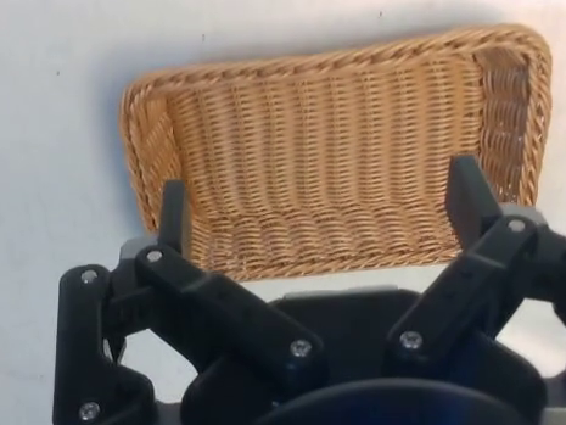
**Estimate the camera's range to the wicker basket.**
59.3 centimeters.

**I need the length of the wicker basket.**
30.0 centimeters.

